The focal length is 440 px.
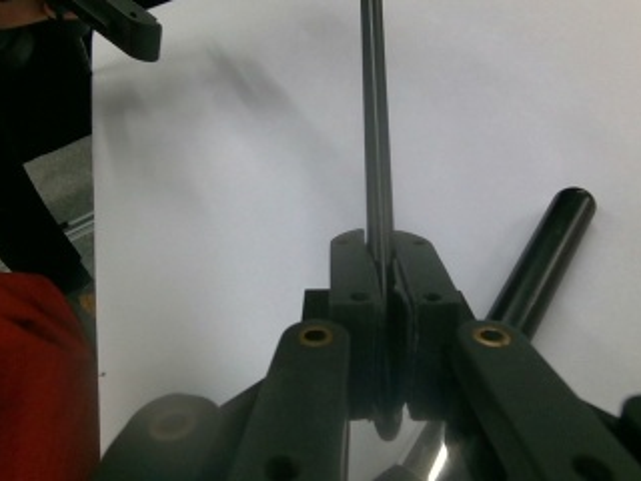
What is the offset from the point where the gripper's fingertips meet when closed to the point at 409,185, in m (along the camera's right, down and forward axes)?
(0.030, -0.033, 0.099)

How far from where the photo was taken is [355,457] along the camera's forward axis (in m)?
0.14

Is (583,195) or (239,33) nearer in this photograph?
(583,195)

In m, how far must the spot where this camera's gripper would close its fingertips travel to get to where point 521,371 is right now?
0.06

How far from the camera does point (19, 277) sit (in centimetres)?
32.5

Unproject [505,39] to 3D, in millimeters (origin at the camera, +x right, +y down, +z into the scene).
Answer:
(117, -127, 267)

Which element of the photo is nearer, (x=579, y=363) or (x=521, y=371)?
(x=521, y=371)

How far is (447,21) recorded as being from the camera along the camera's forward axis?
11.64 inches

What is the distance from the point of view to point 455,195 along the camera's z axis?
19.9 cm

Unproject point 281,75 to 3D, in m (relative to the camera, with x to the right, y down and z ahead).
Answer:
(-0.027, -0.116, 0.305)

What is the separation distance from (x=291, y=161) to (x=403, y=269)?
0.17 m

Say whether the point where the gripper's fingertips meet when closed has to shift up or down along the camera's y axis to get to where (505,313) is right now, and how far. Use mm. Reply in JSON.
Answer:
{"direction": "down", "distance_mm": 19}

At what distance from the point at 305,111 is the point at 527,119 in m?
0.13

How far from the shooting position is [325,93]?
0.911 feet

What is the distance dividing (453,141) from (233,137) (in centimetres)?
13.3

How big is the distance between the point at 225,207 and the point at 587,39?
23.1 cm

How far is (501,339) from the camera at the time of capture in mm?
69

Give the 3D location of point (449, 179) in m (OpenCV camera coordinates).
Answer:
(0.062, -0.029, 0.207)

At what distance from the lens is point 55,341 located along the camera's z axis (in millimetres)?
260

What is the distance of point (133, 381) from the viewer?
18.2 cm

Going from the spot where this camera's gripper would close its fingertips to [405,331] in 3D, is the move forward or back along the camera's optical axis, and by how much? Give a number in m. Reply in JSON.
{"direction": "back", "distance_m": 0.032}

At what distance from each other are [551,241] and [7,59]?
1.255 ft

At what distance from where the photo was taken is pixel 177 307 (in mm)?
200

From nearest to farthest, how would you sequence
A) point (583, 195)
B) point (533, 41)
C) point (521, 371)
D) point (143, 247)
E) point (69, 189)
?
point (521, 371)
point (583, 195)
point (143, 247)
point (533, 41)
point (69, 189)

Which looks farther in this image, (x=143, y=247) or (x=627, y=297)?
(x=143, y=247)

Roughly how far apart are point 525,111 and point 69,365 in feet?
0.90

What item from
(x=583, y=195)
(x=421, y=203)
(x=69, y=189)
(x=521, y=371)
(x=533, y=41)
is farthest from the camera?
(x=69, y=189)
